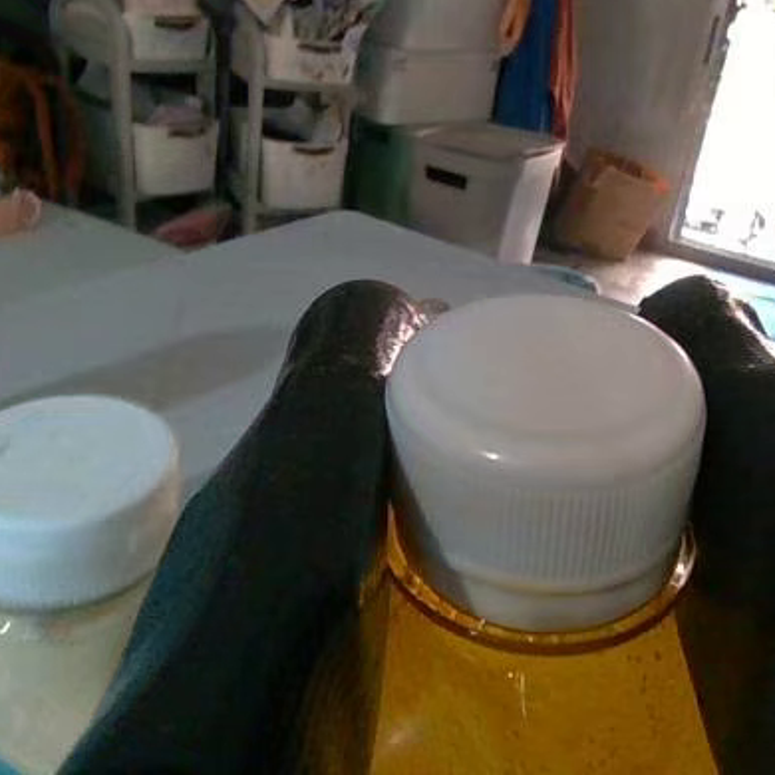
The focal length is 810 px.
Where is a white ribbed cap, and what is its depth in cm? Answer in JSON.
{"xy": [545, 416], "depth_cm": 6.4}
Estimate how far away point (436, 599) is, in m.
0.07
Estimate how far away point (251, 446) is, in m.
0.07
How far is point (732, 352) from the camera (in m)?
0.08
